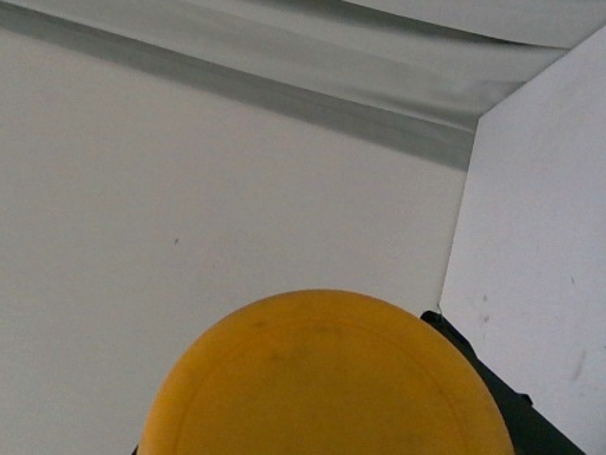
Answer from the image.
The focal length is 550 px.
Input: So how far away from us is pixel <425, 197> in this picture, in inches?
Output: Looks like 35.0 inches.
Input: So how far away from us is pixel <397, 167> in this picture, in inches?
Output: Looks like 35.0 inches.
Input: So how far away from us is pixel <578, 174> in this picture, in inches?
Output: Looks like 23.7 inches.
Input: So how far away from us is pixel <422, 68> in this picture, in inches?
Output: Looks like 30.5 inches.
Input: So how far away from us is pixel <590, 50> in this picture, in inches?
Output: Looks like 24.8 inches.
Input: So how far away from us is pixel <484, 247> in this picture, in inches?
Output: Looks like 30.3 inches.
